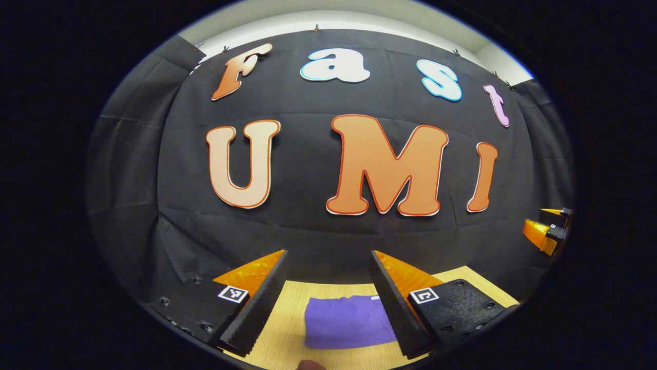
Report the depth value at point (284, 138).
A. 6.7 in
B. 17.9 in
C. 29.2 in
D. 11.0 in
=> B
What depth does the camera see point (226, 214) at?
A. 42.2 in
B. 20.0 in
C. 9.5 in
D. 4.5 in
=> B
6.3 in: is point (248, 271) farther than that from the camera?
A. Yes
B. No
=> B
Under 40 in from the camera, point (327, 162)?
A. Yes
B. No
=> A
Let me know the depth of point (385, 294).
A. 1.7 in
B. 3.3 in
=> B
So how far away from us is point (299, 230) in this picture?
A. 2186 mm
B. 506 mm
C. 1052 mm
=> B
